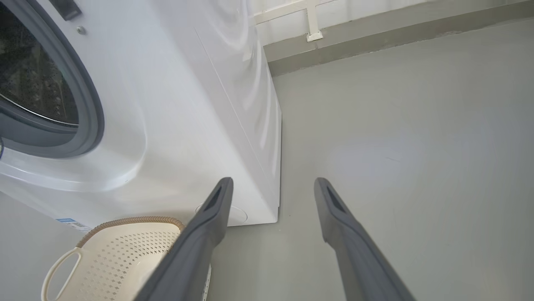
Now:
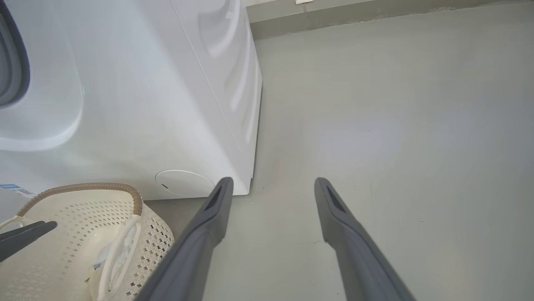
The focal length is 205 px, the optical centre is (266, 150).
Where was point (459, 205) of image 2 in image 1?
[481, 228]
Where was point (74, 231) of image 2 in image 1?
[121, 260]
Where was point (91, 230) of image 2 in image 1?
[135, 258]
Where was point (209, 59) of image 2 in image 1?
[243, 111]
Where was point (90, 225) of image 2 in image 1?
[135, 253]
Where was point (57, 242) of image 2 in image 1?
[107, 270]
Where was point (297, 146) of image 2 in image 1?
[319, 175]
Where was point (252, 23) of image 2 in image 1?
[269, 62]
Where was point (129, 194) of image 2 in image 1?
[175, 225]
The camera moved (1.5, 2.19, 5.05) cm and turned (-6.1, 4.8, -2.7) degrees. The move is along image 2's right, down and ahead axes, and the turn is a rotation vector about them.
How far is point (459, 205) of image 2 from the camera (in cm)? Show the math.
Match in image 1: (481, 228)
Lens distortion: too large to triangulate
Depth by eye ≈ 33.5 cm
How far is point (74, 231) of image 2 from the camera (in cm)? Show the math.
Match in image 1: (121, 260)
Lens distortion: too large to triangulate
Depth by eye ≈ 43.2 cm
